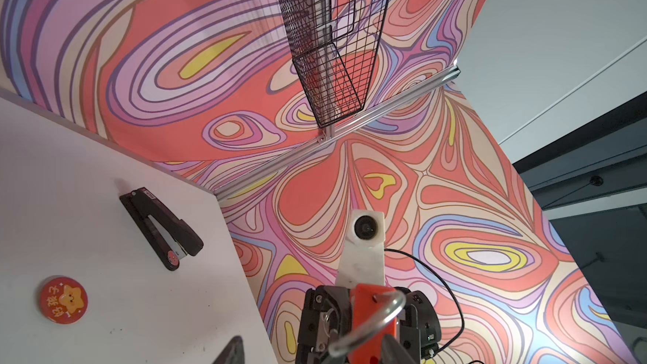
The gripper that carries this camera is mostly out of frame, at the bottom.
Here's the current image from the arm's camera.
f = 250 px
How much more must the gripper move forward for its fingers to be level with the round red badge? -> around 14.7 cm
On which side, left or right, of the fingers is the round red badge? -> left
